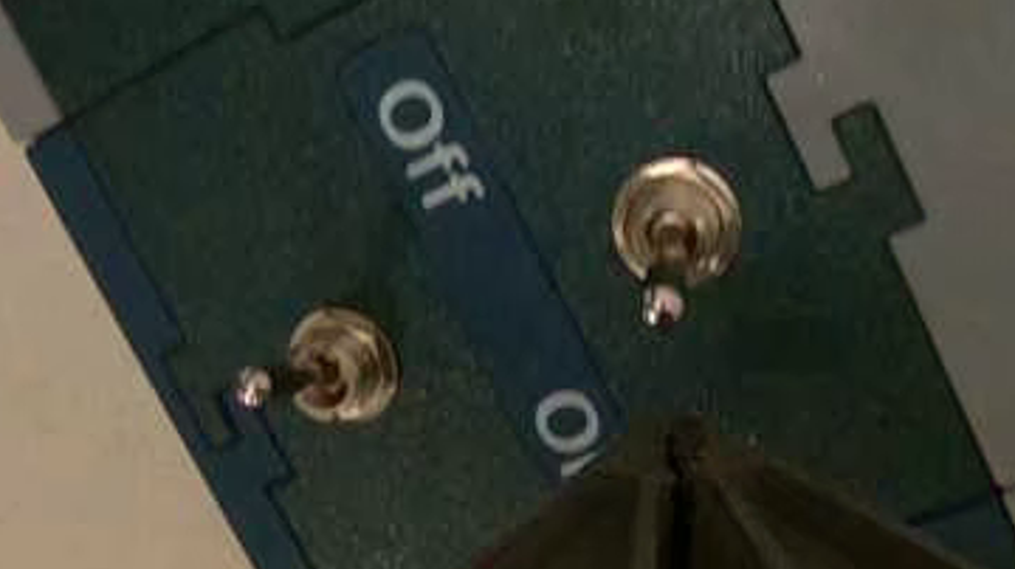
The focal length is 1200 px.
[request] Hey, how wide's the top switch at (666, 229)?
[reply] 0.7 inches
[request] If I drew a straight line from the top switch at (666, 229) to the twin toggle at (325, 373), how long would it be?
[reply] 2.1 inches
